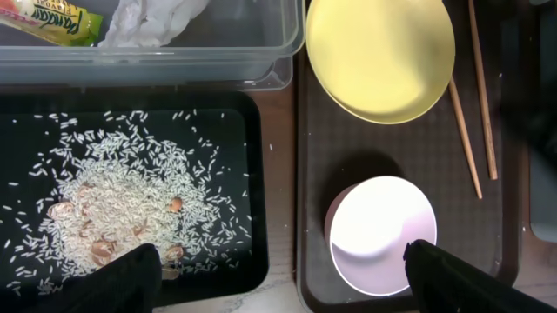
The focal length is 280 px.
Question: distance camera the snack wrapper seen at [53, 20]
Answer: 24.4 centimeters from the camera.

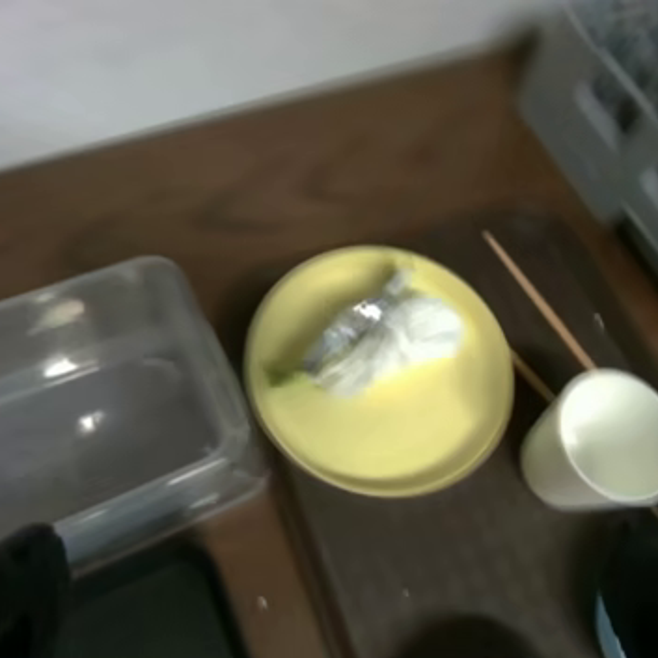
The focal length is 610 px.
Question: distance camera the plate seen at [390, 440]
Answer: 41.7 centimeters from the camera.

